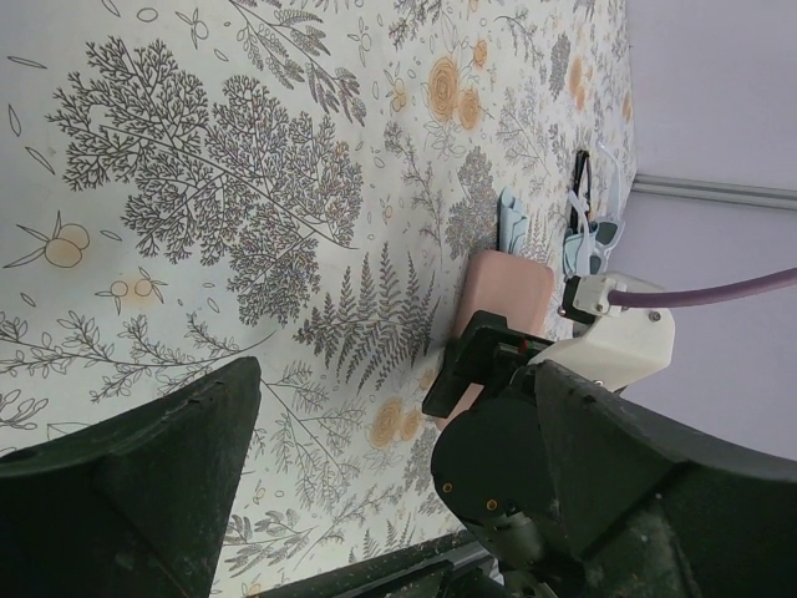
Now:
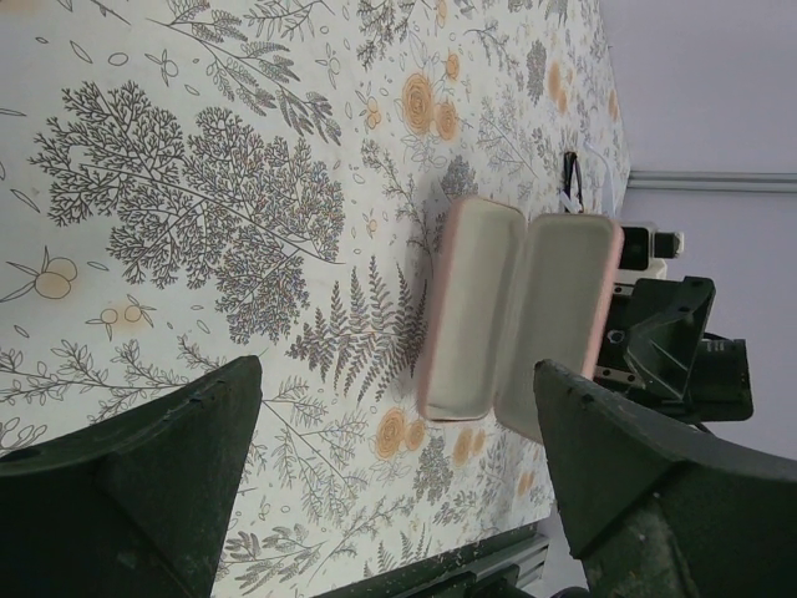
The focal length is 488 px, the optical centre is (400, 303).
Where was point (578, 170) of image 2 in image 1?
[589, 169]
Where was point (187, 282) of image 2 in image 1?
[201, 258]
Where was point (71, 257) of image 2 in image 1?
[84, 224]
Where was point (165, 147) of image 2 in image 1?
[188, 114]
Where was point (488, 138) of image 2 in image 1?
[507, 131]
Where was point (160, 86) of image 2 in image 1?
[188, 48]
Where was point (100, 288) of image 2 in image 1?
[112, 259]
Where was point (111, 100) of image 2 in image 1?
[137, 59]
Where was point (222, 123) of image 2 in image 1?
[248, 94]
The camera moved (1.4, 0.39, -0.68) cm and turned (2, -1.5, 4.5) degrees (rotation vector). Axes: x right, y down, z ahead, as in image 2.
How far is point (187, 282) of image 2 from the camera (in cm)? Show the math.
Same point in image 1: (201, 258)
Lens distortion: small
With the camera's turn undone = (201, 258) rotated by (-2, 1.5, -4.5) degrees = (214, 291)
Parallax in x = 214 - 187 = 27 px
Pixels from centre = 214 - 400 = -186 px
Depth = (focal length × move right - pixels from centre × move ahead) / parallax = (488 × 1.4 - (-186) × (-0.68)) / 27 = (683.2 - 126.48) / 27 = 556.72 / 27 = 20.6 cm
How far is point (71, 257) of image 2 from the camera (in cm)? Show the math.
Same point in image 1: (84, 224)
Lens distortion: small
With the camera's turn undone = (84, 224) rotated by (-2, 1.5, -4.5) degrees = (99, 266)
Parallax in x = 99 - 71 = 28 px
Pixels from centre = 99 - 400 = -301 px
Depth = (focal length × move right - pixels from centre × move ahead) / parallax = (488 × 1.4 - (-301) × (-0.68)) / 28 = (683.2 - 204.68) / 28 = 478.52 / 28 = 17.1 cm
